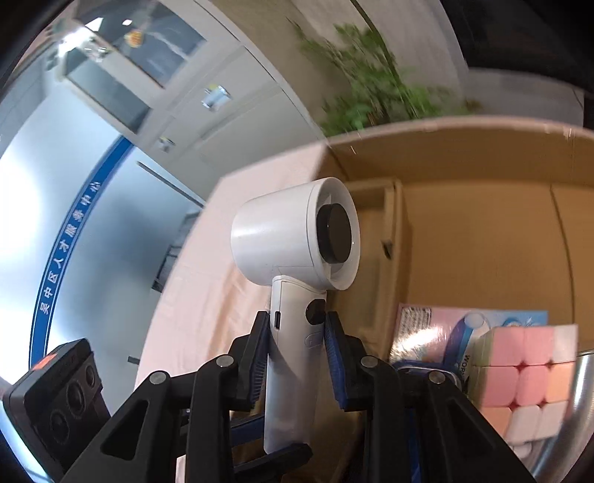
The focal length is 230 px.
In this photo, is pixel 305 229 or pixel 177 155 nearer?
pixel 305 229

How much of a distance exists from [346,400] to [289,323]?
4.7cm

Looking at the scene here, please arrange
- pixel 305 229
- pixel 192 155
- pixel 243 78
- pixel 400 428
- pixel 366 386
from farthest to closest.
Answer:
pixel 192 155, pixel 243 78, pixel 305 229, pixel 366 386, pixel 400 428

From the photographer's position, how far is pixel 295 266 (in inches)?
3.97

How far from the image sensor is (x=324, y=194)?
0.106 meters

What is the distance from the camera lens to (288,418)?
0.097 metres

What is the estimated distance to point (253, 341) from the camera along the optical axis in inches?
3.58

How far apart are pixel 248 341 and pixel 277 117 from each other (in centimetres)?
66.9

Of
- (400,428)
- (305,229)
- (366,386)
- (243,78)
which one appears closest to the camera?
(400,428)

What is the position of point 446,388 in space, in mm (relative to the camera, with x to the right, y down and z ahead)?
(52, 46, 56)

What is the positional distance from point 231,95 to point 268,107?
0.127 metres

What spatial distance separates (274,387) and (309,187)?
0.098 meters

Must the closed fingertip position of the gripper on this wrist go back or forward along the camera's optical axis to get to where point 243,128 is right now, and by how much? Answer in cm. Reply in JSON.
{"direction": "forward", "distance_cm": 53.5}

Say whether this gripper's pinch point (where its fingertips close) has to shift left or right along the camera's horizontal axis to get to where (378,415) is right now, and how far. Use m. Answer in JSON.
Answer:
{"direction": "right", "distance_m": 0.022}

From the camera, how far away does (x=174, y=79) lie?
50.5 cm

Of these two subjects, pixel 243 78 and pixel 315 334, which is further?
pixel 243 78

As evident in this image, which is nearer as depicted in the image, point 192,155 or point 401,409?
point 401,409

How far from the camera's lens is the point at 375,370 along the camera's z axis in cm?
7.1

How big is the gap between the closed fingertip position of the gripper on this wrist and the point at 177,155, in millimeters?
1077

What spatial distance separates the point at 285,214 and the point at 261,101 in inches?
24.58

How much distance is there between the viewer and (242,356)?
0.083 metres

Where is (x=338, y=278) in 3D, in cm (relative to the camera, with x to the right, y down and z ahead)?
(2.1, 1.1, 11.0)

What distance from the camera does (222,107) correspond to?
0.598 meters

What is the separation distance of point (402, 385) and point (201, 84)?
2.656 ft

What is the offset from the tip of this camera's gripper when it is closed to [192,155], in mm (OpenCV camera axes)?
(-457, -476, 741)

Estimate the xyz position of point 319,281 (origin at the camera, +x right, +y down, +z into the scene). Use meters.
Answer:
(0.010, 0.011, 0.101)

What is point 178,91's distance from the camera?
554 mm
